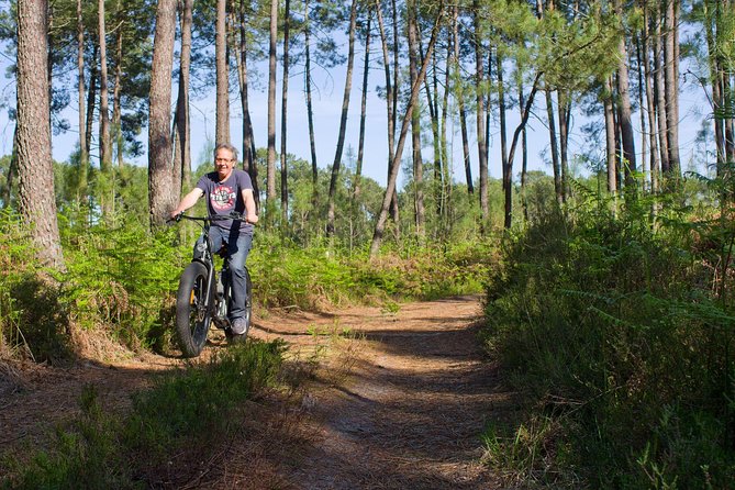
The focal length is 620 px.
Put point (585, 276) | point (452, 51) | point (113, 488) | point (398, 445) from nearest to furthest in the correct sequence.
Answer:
point (113, 488) < point (398, 445) < point (585, 276) < point (452, 51)

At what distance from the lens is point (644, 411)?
2842mm

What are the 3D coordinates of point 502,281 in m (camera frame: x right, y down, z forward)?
(1.63, 0.44, 7.48)

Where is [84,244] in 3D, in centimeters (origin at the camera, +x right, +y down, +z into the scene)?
(-289, -1, 632)

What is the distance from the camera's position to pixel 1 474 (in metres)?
2.79

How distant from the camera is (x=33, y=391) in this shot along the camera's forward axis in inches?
167

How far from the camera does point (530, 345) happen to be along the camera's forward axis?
457 centimetres

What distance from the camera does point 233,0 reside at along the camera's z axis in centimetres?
2781

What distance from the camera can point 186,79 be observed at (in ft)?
63.2

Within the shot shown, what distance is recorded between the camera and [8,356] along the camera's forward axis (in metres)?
4.52

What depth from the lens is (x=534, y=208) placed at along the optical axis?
8.32 m

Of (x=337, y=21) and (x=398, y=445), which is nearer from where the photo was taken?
(x=398, y=445)

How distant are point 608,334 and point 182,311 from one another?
10.8 feet

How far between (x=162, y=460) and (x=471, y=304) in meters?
8.74

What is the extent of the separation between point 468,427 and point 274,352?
1.63 meters

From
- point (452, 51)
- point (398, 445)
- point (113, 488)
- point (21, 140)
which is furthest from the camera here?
point (452, 51)

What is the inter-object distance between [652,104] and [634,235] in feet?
77.3

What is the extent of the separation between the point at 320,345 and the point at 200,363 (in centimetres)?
148

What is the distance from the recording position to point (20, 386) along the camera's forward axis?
14.0ft

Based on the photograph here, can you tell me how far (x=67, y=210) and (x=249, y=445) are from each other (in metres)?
4.31

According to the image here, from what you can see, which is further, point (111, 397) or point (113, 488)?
point (111, 397)

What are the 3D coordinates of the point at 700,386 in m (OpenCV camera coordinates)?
(1.53, 0.65, 2.84)

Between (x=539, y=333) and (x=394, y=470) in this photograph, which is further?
(x=539, y=333)
